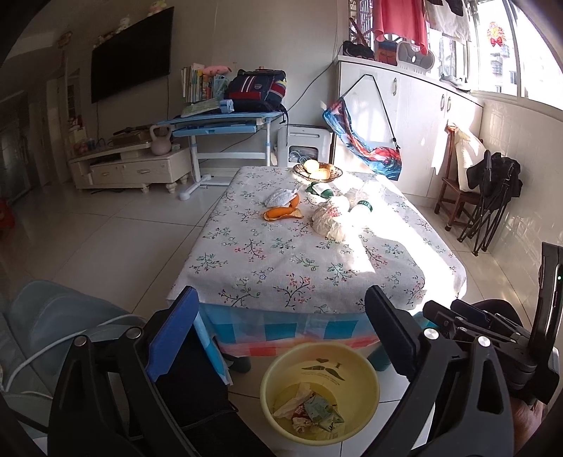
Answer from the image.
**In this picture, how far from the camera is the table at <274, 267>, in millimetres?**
Around 309 millimetres.

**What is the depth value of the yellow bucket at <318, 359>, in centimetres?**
Around 40.6 centimetres.

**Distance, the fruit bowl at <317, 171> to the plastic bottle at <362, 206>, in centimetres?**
Around 23.9 centimetres.

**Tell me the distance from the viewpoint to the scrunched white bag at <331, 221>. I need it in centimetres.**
Around 37.3 centimetres.

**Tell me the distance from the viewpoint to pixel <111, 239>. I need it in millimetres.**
Around 1028 millimetres.

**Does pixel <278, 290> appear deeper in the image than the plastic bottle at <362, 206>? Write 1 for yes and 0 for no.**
0

